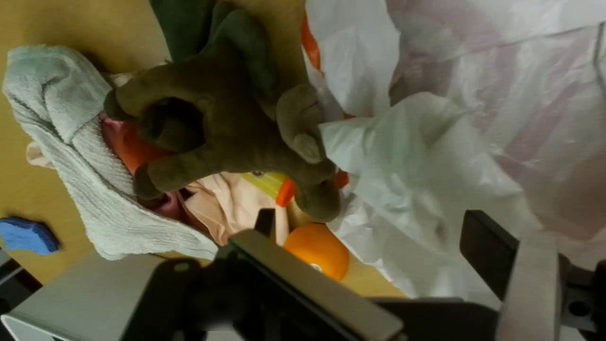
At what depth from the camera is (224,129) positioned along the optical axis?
27.7 cm

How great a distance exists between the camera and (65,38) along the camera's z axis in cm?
38.0

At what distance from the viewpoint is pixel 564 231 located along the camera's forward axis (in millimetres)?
302

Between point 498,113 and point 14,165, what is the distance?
0.67 m

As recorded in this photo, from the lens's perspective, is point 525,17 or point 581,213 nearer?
point 525,17

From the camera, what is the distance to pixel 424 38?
0.26 m

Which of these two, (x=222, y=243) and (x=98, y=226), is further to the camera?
(x=222, y=243)

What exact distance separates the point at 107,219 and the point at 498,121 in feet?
1.25

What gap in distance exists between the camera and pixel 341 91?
26.7 cm

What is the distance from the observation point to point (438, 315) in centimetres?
8.9

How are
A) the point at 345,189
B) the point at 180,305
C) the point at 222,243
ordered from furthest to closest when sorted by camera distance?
the point at 222,243 → the point at 345,189 → the point at 180,305

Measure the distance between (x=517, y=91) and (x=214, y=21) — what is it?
0.824 ft

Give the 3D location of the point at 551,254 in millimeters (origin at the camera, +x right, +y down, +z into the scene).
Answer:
(82, 27, 116)

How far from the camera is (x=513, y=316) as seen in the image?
0.08 m

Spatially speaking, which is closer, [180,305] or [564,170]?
[180,305]

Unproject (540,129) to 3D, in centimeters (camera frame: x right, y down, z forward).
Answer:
(18.6, -3.4, 27.3)

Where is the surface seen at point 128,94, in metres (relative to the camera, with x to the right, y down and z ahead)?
(-0.139, -0.061, 0.274)

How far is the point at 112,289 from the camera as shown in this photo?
50.0 cm

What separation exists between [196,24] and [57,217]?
1.587 feet

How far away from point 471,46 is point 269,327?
24.5 cm

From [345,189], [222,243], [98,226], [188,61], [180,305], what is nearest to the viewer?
[180,305]

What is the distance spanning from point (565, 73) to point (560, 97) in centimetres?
1.7

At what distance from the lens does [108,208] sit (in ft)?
1.17
